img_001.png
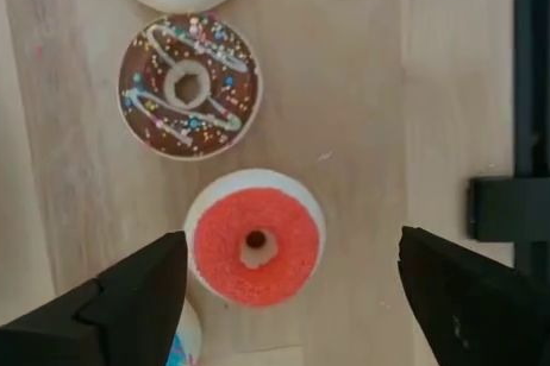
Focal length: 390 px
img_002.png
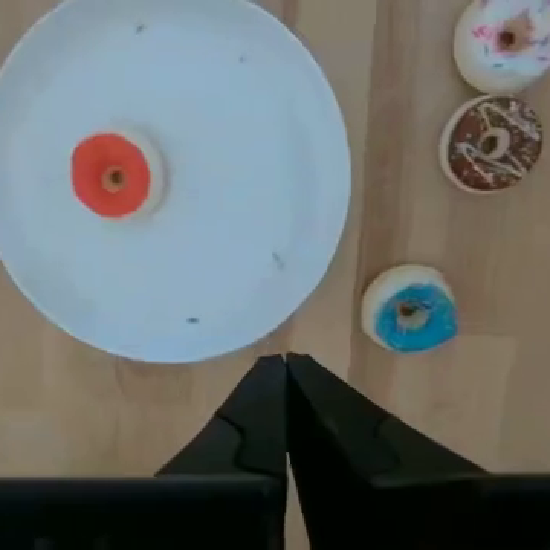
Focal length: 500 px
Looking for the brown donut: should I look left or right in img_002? right
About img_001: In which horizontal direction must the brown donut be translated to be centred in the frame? right
